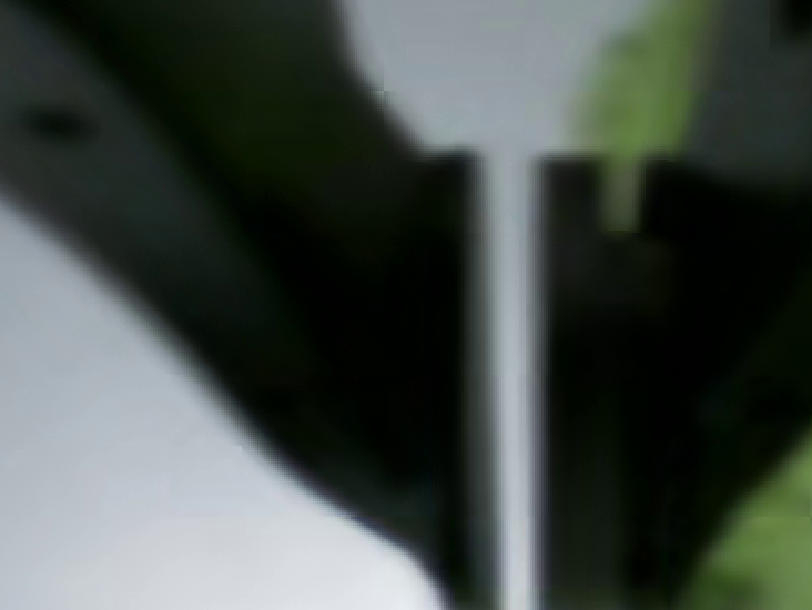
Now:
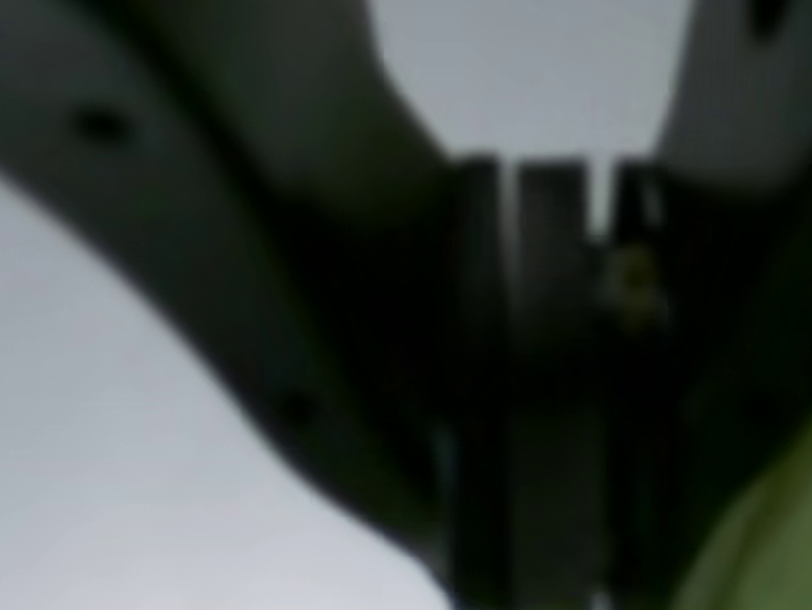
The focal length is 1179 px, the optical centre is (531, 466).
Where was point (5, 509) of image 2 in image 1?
out of view
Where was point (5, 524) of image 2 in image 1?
[2, 532]
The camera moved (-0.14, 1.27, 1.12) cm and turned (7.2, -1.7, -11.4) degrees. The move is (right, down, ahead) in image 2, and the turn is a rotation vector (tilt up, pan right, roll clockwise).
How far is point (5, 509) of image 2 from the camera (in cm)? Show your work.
Same point in image 1: out of view, so can't triangulate
Estimated depth ≈ 26.0 cm
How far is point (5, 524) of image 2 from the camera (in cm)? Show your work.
Same point in image 1: (2, 532)
Lens distortion: small
Corrected for the turn = (2, 532) rotated by (-7.2, 1.7, 11.4) degrees = (21, 577)
Parallax in y = 577 − 524 = 53 px
Pixels from centre = 577 − 466 = 111 px
Depth = (focal length × move down − pixels from centre × move ahead) / parallax = (1179 × 1.27 − 111 × 1.12) / 53 = (1497.33 − 124.32) / 53 = 1373.01 / 53 = 25.9 cm
